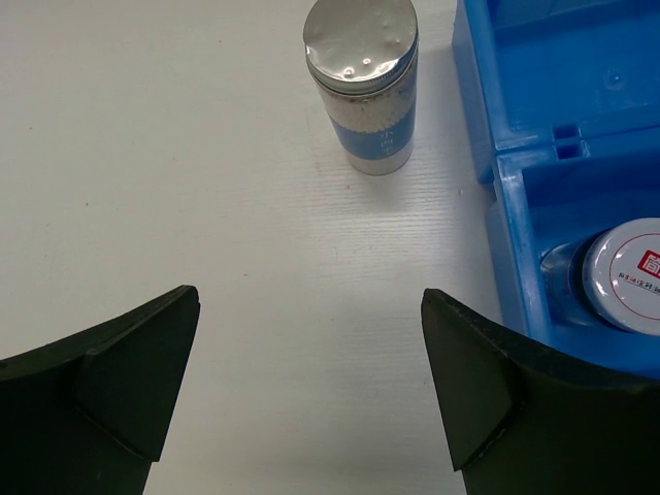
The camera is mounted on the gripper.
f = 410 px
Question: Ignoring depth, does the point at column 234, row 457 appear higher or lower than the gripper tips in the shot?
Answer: lower

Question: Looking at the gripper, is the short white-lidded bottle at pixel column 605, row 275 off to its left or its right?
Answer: right

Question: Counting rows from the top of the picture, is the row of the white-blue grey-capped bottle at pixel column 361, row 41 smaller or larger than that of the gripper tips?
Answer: smaller

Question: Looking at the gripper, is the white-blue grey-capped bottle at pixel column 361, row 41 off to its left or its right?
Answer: right

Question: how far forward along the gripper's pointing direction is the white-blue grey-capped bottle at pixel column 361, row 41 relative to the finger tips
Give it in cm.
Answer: approx. 12.3 centimetres

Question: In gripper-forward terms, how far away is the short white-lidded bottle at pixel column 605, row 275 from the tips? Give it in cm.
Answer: approx. 4.1 centimetres

